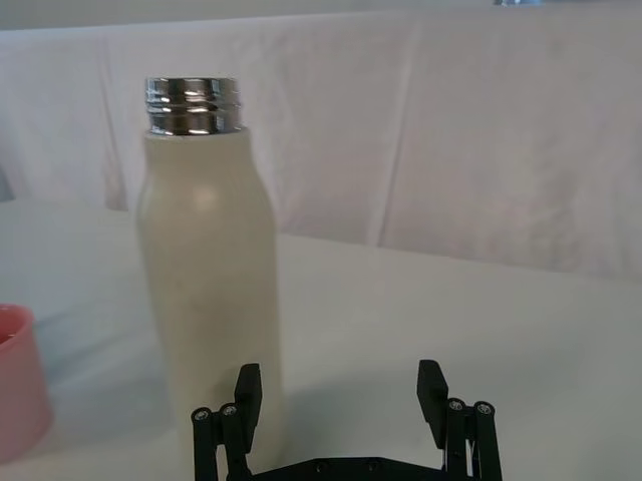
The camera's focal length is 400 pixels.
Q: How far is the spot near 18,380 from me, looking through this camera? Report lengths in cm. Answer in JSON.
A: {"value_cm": 23.6}
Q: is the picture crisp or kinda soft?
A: kinda soft and hazy
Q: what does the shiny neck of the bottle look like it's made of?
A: it looks like polished metal, probably steel.
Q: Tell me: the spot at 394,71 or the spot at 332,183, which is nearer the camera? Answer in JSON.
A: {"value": "spot at 394,71"}
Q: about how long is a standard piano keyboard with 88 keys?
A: about 1.2 metres
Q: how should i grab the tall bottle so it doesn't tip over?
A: around the middle of its body
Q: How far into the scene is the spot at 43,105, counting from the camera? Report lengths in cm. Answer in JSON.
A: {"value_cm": 75.0}
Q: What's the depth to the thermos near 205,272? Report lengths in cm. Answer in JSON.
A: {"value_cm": 18.7}
